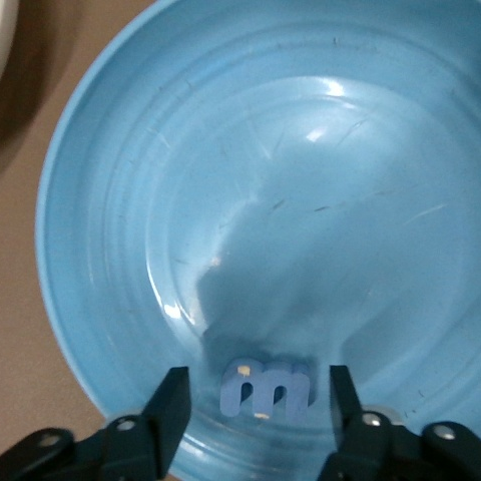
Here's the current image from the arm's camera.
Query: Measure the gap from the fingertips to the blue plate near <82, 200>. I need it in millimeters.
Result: about 101 mm
